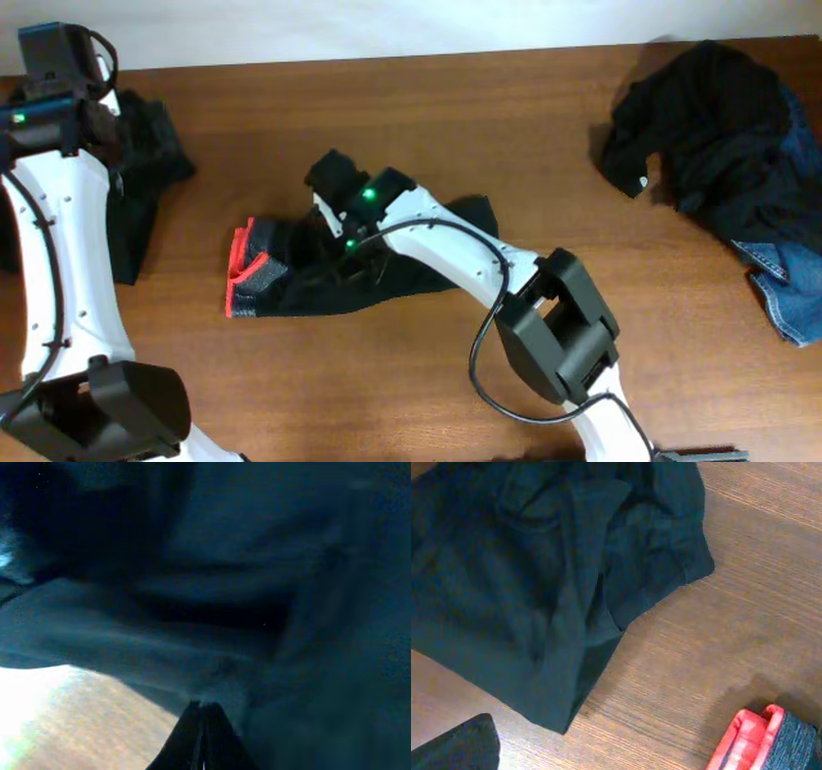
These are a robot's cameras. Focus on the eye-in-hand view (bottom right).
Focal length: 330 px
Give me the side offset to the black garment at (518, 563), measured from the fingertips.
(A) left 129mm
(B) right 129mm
(A) left 129mm
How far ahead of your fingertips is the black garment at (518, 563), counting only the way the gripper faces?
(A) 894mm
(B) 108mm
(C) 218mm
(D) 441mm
(C) 218mm
